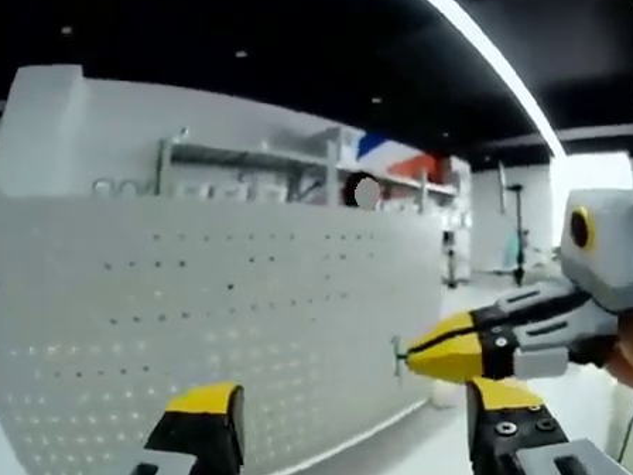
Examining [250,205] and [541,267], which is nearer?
[250,205]

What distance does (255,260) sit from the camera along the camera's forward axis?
323 millimetres

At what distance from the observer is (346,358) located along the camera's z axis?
39.4cm

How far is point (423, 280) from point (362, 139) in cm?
355.1

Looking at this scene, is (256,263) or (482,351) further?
(256,263)

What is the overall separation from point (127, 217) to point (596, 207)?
0.357 metres

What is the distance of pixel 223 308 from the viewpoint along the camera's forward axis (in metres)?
0.301

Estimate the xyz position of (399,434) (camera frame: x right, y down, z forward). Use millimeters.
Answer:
(130, 331, 413)

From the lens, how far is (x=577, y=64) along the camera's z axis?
187.3 centimetres

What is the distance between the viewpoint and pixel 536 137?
3.553 m

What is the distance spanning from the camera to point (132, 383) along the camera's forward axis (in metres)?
0.236

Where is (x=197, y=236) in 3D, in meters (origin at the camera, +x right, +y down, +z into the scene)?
(-0.120, -0.001, 0.286)

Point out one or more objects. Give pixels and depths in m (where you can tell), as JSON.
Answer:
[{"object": "white pegboard mounting plate", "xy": [177, 310], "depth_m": 0.272}, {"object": "small hook", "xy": [397, 355]}]

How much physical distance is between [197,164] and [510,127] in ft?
13.843

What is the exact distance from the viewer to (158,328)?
26.0 cm

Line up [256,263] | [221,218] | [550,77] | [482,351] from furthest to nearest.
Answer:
[550,77] > [256,263] > [221,218] > [482,351]

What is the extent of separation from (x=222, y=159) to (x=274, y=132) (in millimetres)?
811

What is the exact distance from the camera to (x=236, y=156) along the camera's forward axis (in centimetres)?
245.7
